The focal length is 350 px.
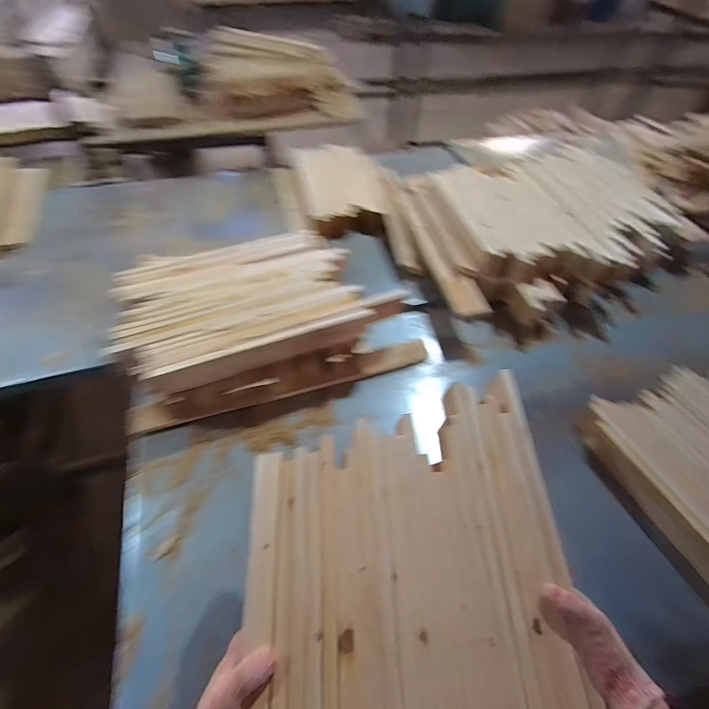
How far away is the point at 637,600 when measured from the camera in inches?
29.54

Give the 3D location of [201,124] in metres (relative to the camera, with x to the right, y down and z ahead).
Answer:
(-0.782, -1.174, 1.787)

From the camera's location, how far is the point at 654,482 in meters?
0.731

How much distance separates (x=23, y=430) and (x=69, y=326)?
0.359 meters

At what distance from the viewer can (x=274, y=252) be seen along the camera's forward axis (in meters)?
0.939

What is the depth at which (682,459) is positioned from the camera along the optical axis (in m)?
0.765

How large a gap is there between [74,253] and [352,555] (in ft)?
4.424

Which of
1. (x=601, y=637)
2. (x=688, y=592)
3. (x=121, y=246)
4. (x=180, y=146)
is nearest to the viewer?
(x=601, y=637)

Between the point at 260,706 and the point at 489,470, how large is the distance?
1.324 feet

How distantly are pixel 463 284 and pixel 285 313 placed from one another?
0.500 metres

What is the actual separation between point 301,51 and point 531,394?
1.850 metres

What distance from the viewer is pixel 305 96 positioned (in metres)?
1.729

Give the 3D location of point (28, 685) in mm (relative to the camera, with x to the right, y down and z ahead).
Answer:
(-963, 977, 1035)

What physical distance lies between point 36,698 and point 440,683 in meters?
1.357

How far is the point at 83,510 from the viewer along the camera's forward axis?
4.055 ft

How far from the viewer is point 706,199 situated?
144.2cm

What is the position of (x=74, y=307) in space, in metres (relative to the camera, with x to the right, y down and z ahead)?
(-0.940, -0.157, 1.177)

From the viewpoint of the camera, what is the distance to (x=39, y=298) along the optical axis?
3.723 ft

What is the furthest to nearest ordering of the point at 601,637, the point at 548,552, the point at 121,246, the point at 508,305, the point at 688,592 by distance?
1. the point at 121,246
2. the point at 508,305
3. the point at 688,592
4. the point at 548,552
5. the point at 601,637

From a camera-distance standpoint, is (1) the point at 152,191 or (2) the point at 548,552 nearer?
(2) the point at 548,552

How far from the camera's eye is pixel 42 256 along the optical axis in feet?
3.772

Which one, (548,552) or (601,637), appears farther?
(548,552)
